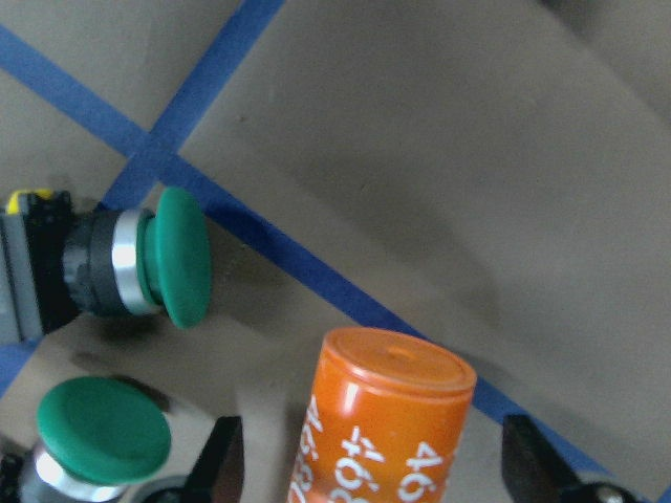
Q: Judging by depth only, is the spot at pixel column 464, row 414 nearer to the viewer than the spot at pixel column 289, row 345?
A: Yes
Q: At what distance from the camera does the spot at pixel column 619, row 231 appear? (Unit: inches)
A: 6.9
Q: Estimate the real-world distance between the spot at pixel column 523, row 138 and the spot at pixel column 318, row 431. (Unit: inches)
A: 4.5
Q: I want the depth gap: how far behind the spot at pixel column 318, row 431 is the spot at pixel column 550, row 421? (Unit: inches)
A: 1.9
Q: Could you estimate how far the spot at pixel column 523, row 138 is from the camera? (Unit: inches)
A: 6.4
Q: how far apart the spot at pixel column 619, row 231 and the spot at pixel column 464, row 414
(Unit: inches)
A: 3.6
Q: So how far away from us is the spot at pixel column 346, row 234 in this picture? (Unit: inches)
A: 6.3
